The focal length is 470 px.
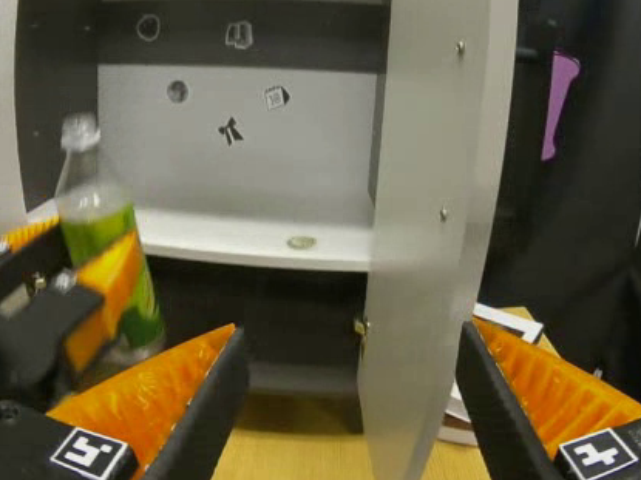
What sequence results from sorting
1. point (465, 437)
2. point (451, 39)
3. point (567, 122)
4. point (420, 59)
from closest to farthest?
point (451, 39) < point (420, 59) < point (465, 437) < point (567, 122)

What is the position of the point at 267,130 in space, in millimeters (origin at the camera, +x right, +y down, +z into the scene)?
(-79, -182, 673)

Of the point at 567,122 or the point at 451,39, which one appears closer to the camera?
the point at 451,39

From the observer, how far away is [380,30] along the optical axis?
0.60 meters

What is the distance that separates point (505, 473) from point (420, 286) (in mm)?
216

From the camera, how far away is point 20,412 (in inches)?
3.24

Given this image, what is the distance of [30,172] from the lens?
52.2cm

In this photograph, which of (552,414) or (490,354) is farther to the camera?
(490,354)

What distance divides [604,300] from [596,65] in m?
0.76

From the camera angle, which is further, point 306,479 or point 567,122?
point 567,122

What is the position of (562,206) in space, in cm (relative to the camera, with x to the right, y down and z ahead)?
(61.2, -7.9, 107.0)

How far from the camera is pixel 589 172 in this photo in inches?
40.63

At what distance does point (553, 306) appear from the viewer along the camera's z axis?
119.8cm

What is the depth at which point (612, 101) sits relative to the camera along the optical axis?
95.3cm

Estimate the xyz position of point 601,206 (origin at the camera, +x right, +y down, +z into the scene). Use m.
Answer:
(0.738, -0.076, 1.068)

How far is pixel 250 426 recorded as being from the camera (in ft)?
2.06

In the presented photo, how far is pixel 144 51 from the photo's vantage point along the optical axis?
615 millimetres

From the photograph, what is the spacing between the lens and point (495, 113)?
199mm

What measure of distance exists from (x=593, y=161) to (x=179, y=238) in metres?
1.01

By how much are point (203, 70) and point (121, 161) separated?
8.47 inches

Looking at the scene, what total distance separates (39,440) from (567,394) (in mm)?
125

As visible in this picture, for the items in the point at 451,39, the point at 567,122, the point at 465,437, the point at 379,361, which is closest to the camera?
the point at 451,39

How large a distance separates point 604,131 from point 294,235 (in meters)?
0.92
